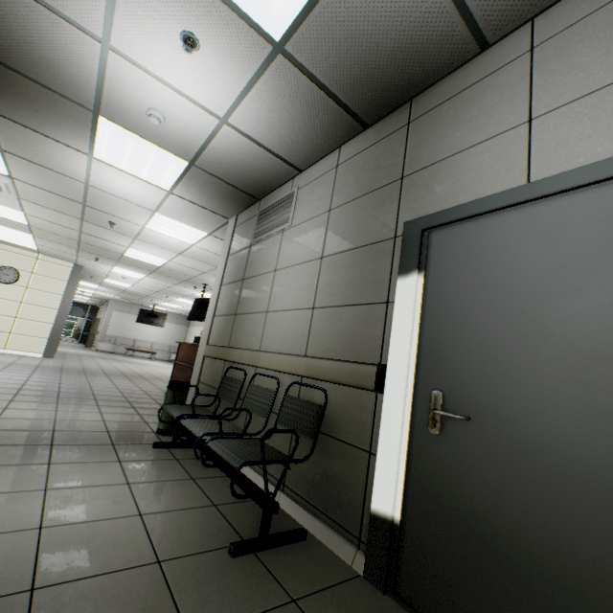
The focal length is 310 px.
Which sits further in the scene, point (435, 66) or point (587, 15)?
point (435, 66)

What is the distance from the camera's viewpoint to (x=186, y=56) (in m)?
2.40

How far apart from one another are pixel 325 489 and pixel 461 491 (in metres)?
0.98

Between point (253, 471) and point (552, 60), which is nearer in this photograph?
point (552, 60)

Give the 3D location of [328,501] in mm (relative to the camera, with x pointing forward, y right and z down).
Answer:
(2084, 147, 1325)

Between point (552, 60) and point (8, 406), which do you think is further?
point (8, 406)

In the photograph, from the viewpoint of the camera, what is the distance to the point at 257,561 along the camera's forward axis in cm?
170

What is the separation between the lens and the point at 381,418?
1895 millimetres

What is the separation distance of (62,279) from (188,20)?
446 inches

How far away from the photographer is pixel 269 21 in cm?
206

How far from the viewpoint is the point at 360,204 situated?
2621 millimetres

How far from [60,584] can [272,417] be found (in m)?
1.69

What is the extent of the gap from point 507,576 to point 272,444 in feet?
6.07

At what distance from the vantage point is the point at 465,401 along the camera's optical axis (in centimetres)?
155

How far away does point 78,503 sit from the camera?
1967 millimetres

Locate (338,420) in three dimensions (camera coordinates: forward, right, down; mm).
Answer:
(2197, 230, 814)

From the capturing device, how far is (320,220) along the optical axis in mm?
3043

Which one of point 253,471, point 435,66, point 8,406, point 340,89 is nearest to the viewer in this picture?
point 435,66

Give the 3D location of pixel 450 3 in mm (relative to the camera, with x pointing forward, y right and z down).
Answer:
(1797, 845, -1777)

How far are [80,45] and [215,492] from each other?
3.75 m

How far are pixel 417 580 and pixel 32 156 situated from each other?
20.3ft

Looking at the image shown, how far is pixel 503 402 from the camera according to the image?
4.67 ft

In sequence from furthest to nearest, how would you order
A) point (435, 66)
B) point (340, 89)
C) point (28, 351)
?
point (28, 351), point (340, 89), point (435, 66)
